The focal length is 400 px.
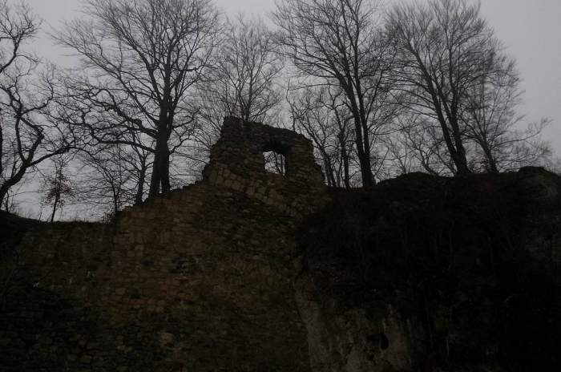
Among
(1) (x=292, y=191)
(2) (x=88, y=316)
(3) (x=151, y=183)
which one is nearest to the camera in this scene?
(2) (x=88, y=316)

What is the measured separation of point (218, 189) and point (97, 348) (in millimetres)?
3591

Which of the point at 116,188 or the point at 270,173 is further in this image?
the point at 116,188

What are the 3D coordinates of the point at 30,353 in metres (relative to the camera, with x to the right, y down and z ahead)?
(-3.62, 2.42, 5.76)

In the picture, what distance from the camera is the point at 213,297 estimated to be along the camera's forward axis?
7.02 meters

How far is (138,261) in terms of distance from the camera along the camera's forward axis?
6.95 meters

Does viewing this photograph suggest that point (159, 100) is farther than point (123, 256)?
Yes

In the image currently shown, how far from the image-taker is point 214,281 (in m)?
7.18

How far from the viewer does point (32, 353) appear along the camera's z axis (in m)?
5.77

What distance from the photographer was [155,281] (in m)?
6.86

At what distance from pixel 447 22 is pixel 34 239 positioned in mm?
14827

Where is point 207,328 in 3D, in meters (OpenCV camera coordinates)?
(-1.22, 2.40, 6.68)

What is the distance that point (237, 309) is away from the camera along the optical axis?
706 centimetres

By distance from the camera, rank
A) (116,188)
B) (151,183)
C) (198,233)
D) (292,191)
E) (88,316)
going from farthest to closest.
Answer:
(116,188), (151,183), (292,191), (198,233), (88,316)

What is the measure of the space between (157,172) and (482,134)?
12593 mm

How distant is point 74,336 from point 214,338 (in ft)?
7.01

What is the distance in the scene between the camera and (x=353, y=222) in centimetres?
787

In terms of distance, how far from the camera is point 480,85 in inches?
610

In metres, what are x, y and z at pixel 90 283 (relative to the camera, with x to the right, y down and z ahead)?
(-3.13, 1.60, 6.54)

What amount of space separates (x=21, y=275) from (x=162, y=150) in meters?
6.72

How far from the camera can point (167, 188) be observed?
12.4 m

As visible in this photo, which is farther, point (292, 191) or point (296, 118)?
point (296, 118)

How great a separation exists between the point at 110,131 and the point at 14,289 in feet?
22.3
